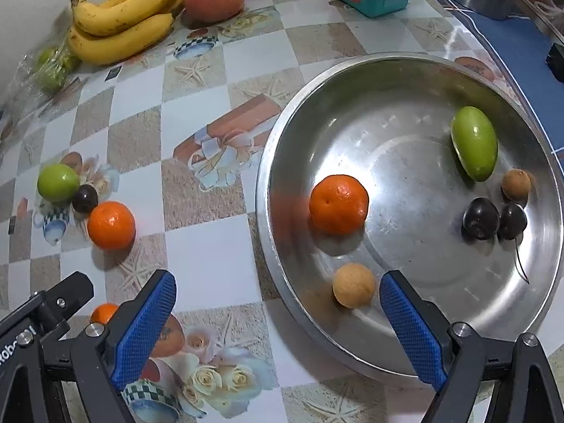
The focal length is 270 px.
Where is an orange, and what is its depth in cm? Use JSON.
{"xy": [338, 200], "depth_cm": 15.3}
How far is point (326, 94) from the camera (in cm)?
18.3
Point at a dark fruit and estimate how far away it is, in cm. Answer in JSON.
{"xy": [481, 214], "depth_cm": 14.2}
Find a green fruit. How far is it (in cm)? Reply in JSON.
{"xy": [474, 139], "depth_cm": 15.1}
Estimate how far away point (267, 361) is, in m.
0.15
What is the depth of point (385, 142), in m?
0.19
